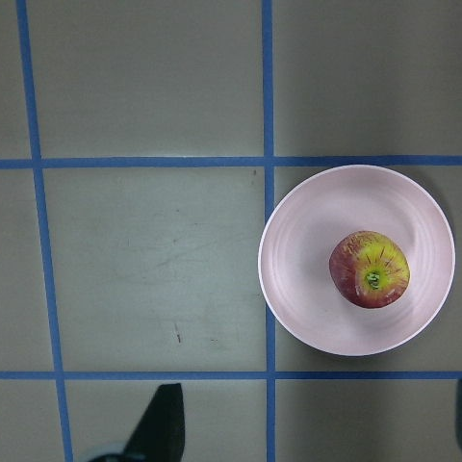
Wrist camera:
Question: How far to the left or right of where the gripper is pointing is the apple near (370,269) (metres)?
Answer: 0.068 metres to the right.

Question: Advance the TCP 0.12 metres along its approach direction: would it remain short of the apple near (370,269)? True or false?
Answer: True.

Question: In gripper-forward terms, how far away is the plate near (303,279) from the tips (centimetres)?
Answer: About 31.6 centimetres.

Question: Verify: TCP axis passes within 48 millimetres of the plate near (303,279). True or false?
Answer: True.

